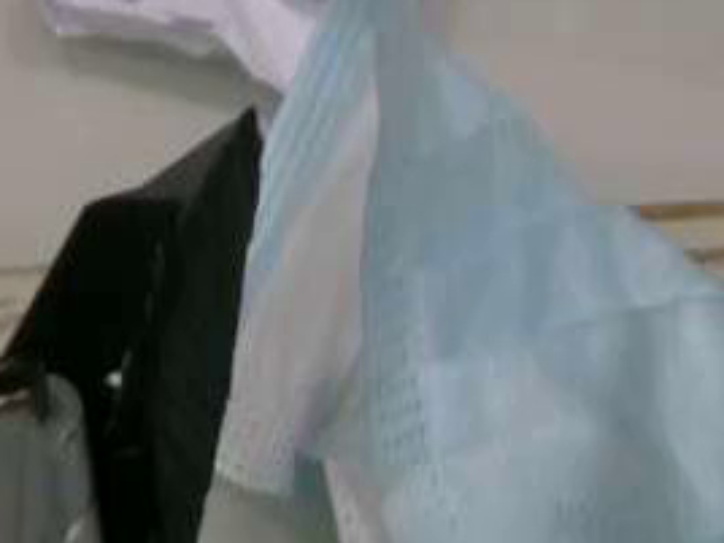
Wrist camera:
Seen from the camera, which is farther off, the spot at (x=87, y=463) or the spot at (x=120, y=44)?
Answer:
the spot at (x=120, y=44)
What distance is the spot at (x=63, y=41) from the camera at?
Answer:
218 millimeters
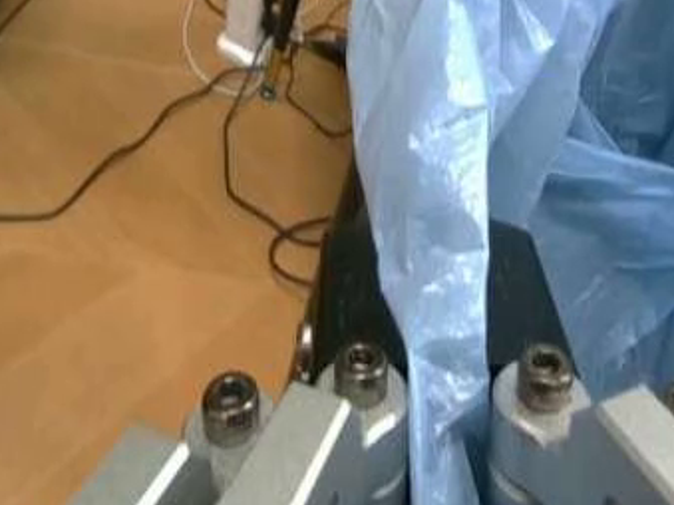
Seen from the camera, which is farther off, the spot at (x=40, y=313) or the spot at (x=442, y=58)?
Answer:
the spot at (x=40, y=313)
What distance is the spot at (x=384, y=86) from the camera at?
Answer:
113 millimeters
